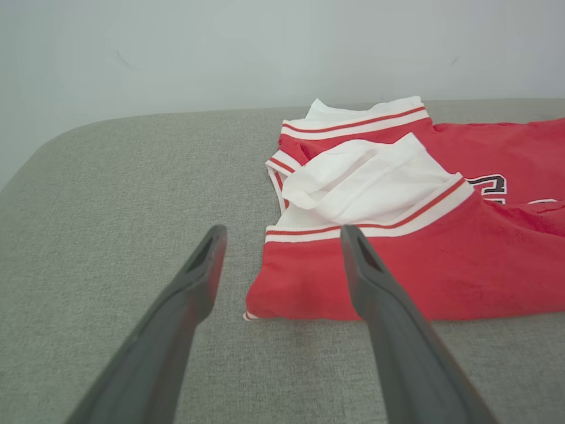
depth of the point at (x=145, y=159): 11.7 inches
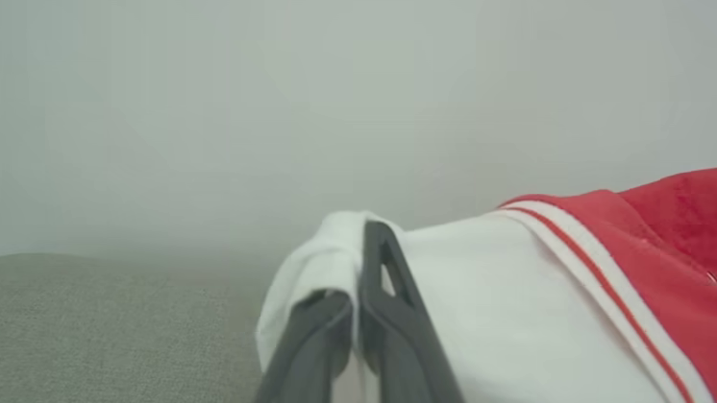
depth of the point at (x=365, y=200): 20.7 inches
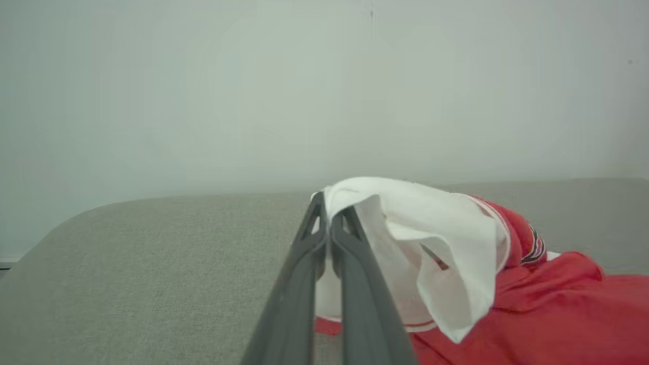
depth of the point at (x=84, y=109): 17.5 inches
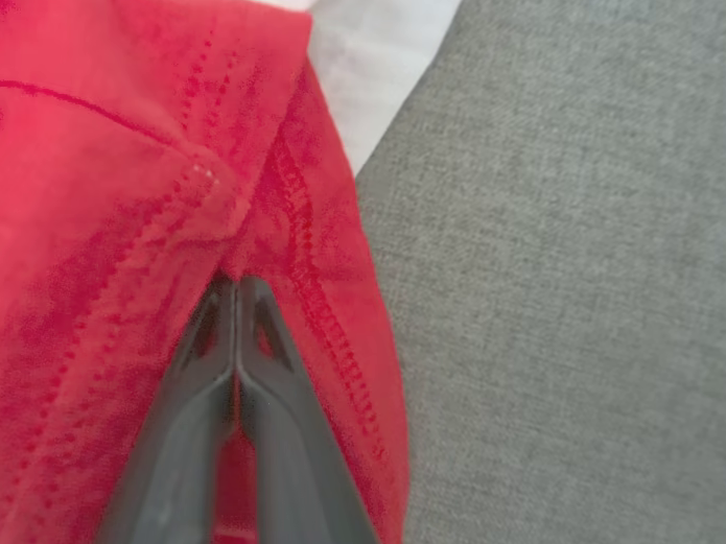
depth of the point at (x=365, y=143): 4.1 inches
